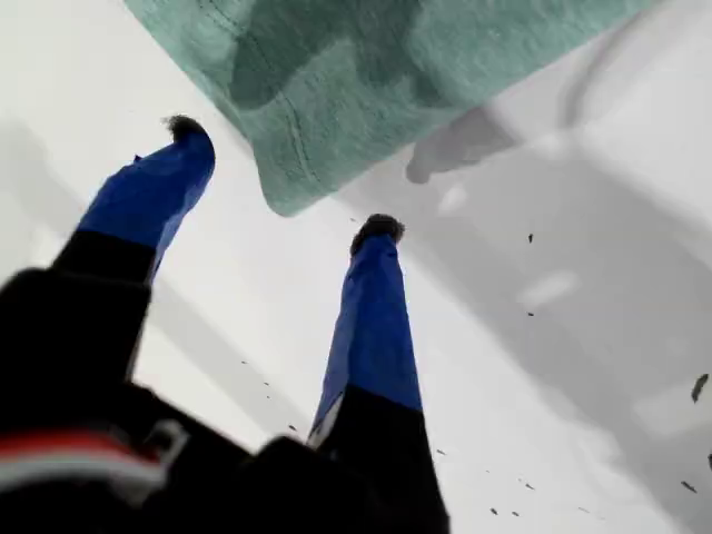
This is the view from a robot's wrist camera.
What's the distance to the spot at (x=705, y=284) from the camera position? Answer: roughly 4.8 inches
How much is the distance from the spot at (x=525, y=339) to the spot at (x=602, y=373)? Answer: roughly 0.8 inches
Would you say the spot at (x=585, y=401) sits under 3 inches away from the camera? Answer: no
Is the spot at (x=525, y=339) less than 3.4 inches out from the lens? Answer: no
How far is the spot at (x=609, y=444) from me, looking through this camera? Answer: roughly 6.4 inches
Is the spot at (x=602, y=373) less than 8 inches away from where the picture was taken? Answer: yes
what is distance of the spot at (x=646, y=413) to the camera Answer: roughly 5.9 inches
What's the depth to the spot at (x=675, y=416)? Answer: roughly 5.8 inches
